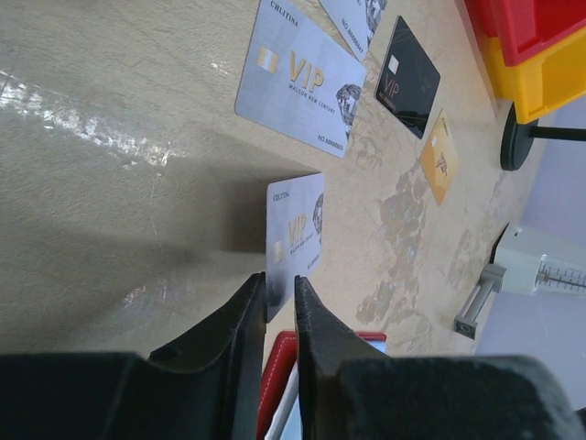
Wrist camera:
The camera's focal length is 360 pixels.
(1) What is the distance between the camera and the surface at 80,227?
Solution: 115 mm
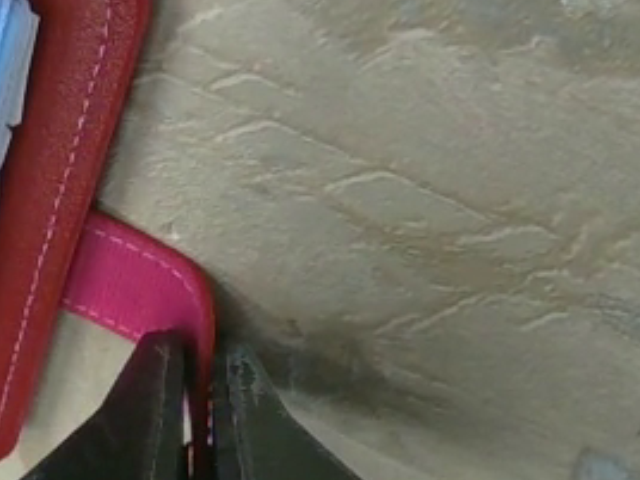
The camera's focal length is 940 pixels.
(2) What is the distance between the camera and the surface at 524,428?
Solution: 139 mm
